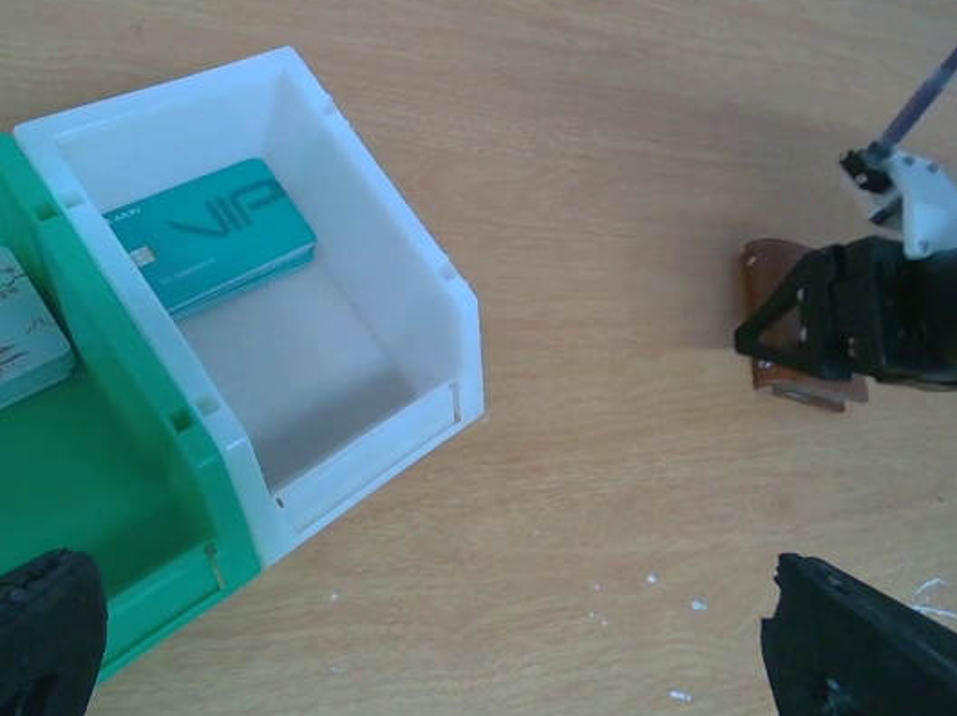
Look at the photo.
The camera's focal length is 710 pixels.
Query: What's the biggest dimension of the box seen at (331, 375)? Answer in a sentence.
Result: The estimated length of the box seen at (331, 375) is 0.184 m.
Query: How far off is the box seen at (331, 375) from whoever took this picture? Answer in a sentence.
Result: The distance from the camera to the box seen at (331, 375) is 0.342 m.
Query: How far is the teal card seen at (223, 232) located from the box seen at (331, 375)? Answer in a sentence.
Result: Taking depth into account, the teal card seen at (223, 232) and the box seen at (331, 375) are 0.084 m apart.
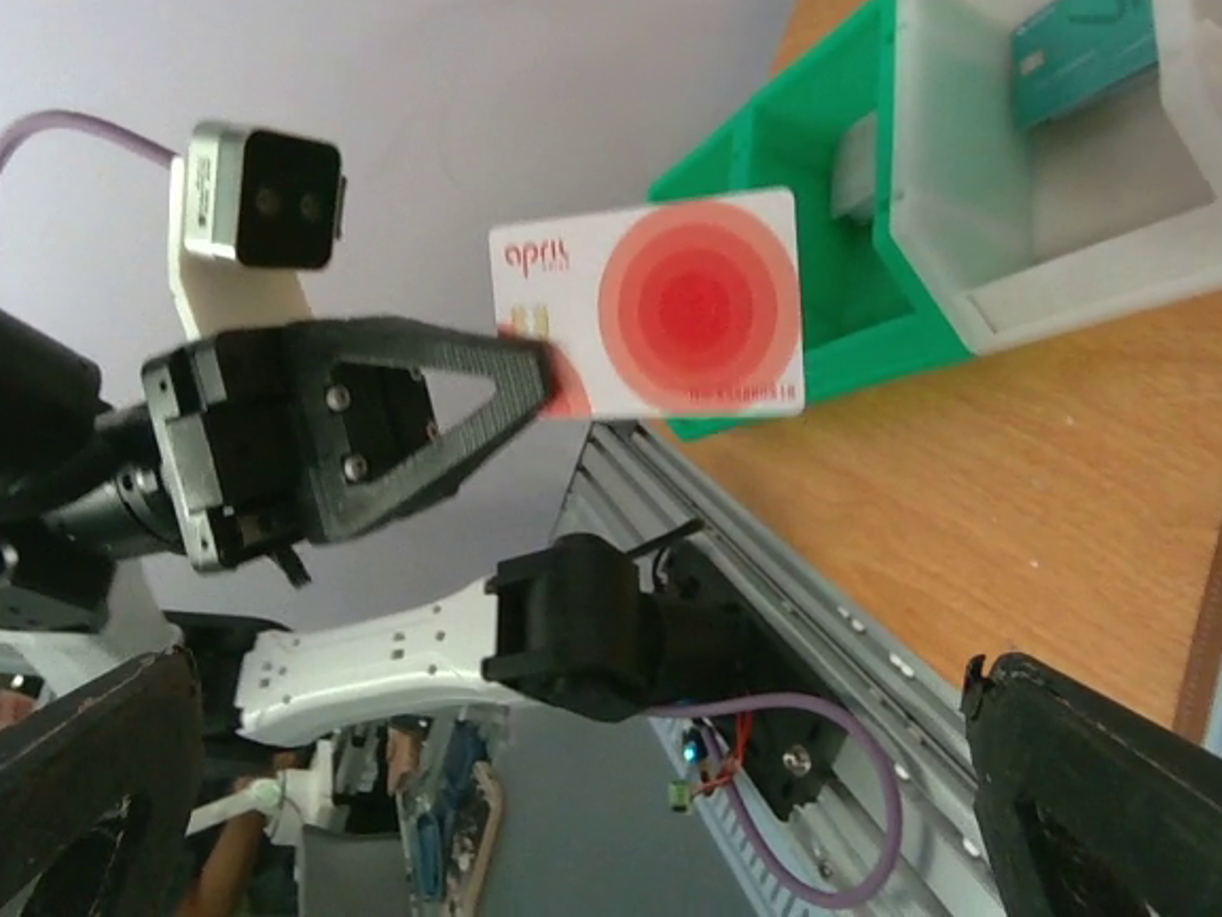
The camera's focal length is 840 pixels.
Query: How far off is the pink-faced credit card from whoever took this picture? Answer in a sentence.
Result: The distance from the camera to the pink-faced credit card is 0.210 m.
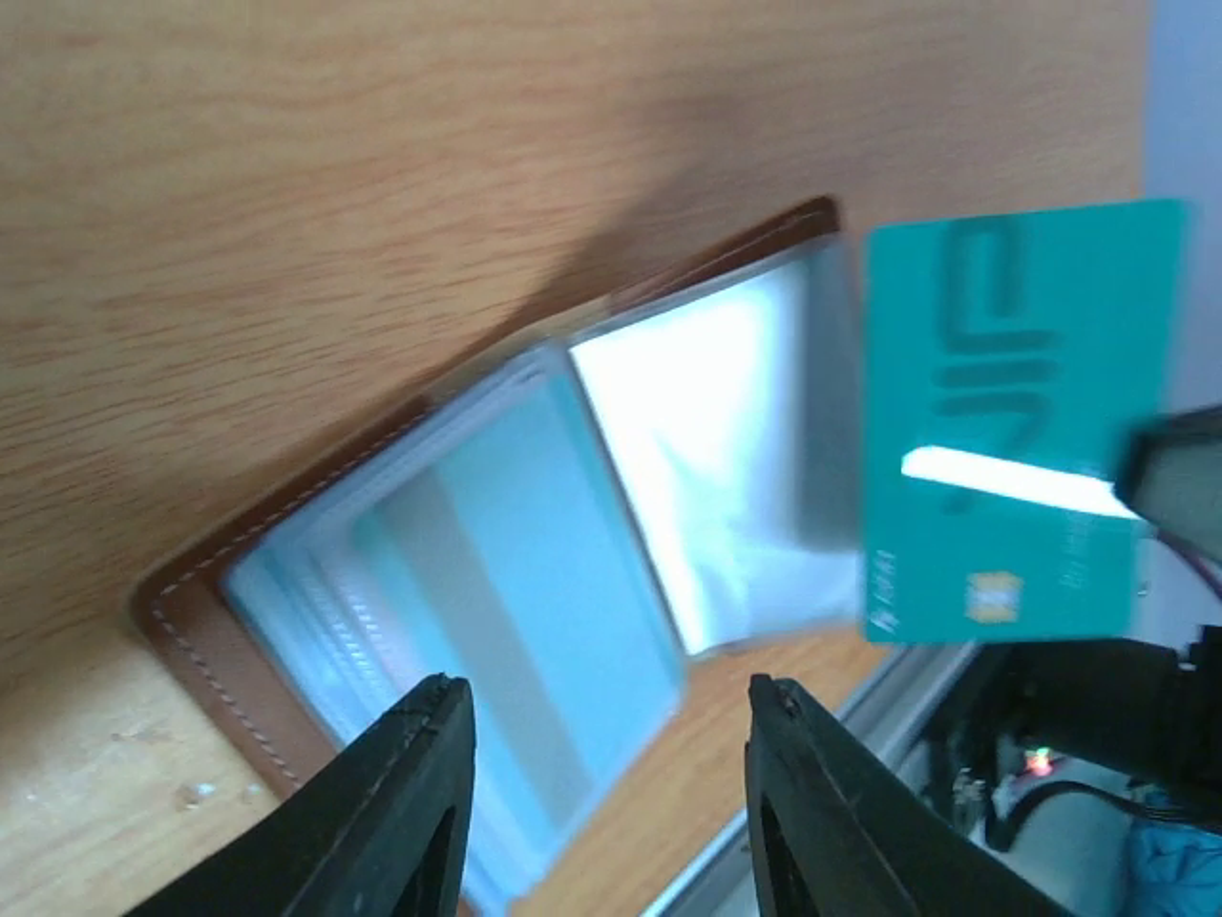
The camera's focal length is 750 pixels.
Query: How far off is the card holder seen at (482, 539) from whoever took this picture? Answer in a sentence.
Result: The distance from the camera to the card holder seen at (482, 539) is 0.135 m.
